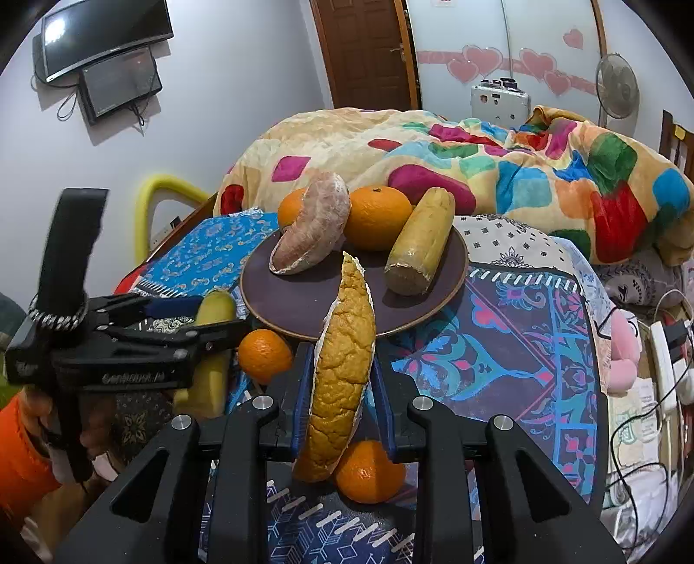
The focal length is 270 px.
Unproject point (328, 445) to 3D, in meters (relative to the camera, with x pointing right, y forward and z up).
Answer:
(-0.004, 0.093, -0.062)

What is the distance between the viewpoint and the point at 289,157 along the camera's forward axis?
600 millimetres

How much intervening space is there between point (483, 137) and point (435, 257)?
811mm

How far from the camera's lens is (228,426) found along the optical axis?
65 millimetres

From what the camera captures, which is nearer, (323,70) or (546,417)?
(546,417)

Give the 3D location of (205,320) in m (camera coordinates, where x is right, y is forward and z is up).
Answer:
(-0.098, 0.179, -0.024)

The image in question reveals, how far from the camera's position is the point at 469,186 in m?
0.411

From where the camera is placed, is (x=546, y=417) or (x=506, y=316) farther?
(x=506, y=316)

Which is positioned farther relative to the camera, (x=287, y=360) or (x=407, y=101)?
(x=407, y=101)

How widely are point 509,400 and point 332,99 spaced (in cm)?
296.4

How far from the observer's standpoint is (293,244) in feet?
0.727

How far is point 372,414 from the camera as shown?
5.60 inches

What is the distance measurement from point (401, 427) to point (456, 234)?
0.191 metres

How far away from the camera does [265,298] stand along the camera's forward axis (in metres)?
0.211

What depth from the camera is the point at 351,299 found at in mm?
112

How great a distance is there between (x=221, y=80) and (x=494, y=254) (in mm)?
1825

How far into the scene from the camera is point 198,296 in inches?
8.61
